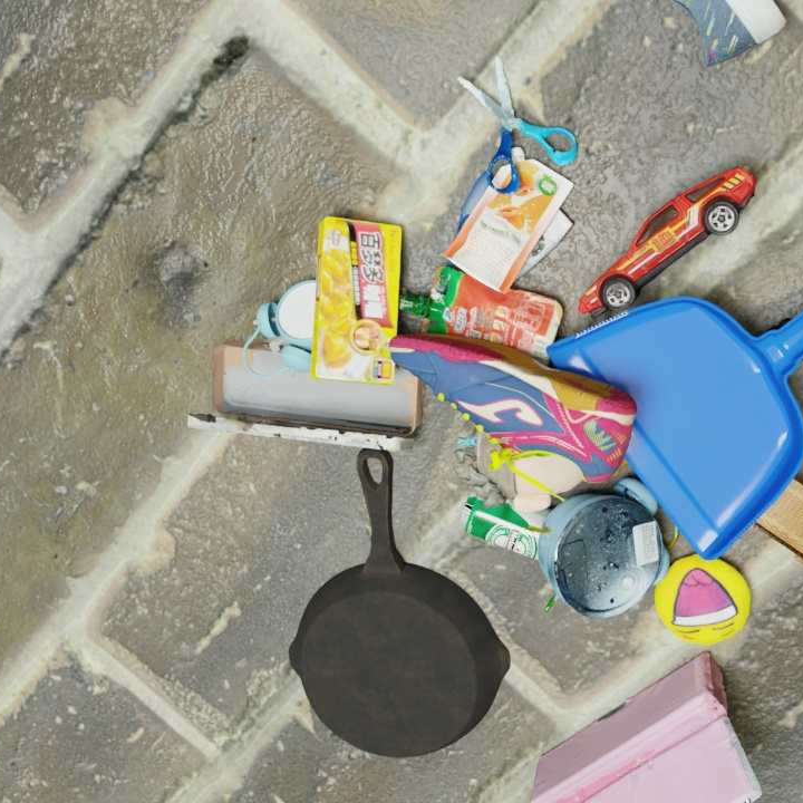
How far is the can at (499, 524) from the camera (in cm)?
102.1
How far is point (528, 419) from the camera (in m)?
0.860
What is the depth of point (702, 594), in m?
0.996
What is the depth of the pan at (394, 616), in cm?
107.6
